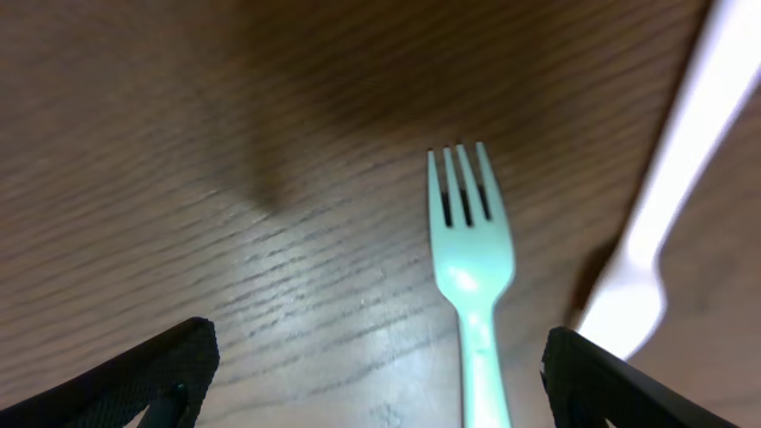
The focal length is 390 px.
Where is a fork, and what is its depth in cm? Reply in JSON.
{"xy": [471, 244], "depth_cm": 12.8}
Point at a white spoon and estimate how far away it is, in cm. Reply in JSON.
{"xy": [624, 309], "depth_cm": 13.7}
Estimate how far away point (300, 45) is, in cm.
11.2
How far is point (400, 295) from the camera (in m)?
0.138
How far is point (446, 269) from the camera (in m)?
0.130
